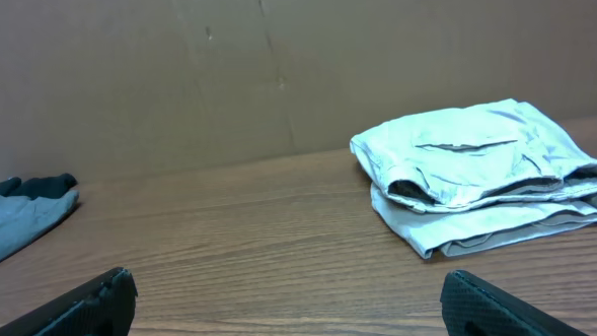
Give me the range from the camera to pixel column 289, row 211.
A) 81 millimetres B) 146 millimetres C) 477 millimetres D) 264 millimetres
C) 477 millimetres

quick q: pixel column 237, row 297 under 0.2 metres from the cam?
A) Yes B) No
B) No

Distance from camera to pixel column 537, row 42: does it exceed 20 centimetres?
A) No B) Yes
B) Yes

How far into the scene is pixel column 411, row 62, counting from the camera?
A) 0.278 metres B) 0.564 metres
B) 0.564 metres

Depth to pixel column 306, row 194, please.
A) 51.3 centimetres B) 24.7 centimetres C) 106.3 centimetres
A) 51.3 centimetres

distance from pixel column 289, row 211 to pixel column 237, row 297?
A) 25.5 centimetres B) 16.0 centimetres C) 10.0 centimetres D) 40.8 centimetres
B) 16.0 centimetres

